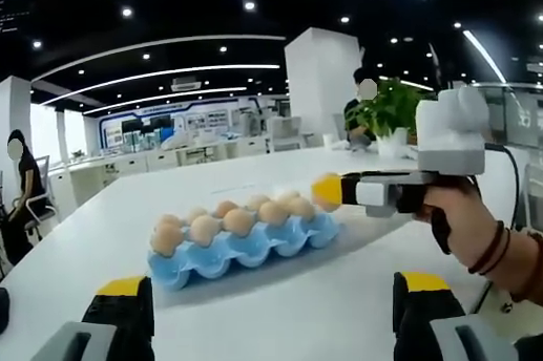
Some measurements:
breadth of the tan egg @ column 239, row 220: 36 mm.
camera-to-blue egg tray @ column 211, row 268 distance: 219 mm.
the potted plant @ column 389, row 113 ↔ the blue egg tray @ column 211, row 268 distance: 839 mm.
